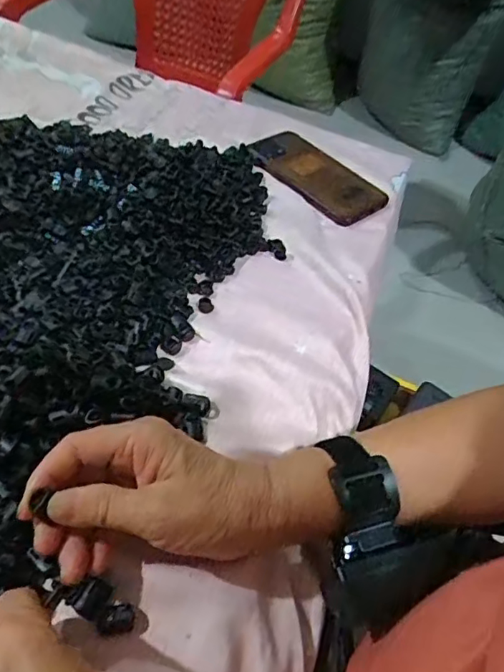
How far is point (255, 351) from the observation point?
1.369 ft

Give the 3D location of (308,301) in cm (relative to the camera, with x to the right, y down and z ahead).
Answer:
(5.0, -3.0, 46.1)

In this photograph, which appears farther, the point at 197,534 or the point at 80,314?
the point at 80,314

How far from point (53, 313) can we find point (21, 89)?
417mm

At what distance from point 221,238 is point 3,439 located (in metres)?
0.258

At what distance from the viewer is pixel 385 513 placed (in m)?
0.299

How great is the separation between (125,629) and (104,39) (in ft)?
7.576

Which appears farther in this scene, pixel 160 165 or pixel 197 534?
pixel 160 165

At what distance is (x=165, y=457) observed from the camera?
28.2 centimetres

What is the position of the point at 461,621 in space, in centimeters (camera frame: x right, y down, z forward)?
(10.6, 14.5, 26.5)

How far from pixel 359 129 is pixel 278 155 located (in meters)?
1.446

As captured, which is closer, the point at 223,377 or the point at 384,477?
the point at 384,477

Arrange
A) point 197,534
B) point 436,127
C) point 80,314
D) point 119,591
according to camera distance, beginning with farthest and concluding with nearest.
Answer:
point 436,127 → point 80,314 → point 119,591 → point 197,534

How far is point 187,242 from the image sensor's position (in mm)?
470

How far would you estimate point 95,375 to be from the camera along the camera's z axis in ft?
1.181

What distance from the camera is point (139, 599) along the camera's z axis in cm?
29.7

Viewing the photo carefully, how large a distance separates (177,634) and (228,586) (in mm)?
37

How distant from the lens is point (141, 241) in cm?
44.9

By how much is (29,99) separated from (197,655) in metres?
0.642

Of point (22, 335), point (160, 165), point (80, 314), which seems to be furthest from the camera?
point (160, 165)

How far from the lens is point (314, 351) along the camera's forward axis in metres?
0.430

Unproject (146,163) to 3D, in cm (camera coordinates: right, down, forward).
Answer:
(-10.0, -16.3, 49.5)

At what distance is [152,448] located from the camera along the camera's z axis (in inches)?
11.17
